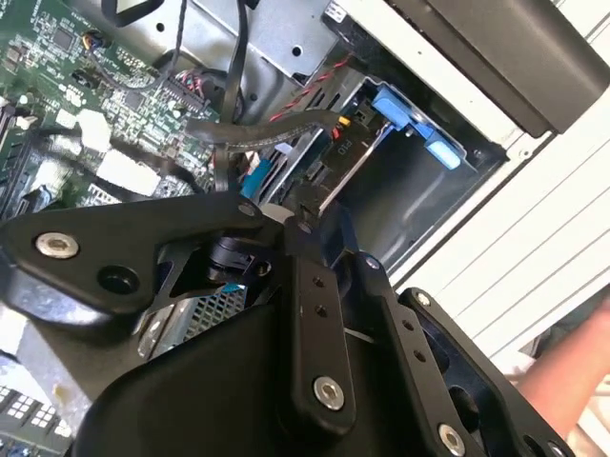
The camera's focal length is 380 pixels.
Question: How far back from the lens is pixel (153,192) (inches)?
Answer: approx. 12.4 inches

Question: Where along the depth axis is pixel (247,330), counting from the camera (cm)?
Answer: approx. 7.8 centimetres

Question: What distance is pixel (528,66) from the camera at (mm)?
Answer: approx. 137 millimetres

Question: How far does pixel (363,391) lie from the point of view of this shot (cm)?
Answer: approx. 7.6 centimetres

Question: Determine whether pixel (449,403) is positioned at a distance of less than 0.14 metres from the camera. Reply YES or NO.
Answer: YES

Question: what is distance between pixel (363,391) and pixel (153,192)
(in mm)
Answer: approx. 283 millimetres

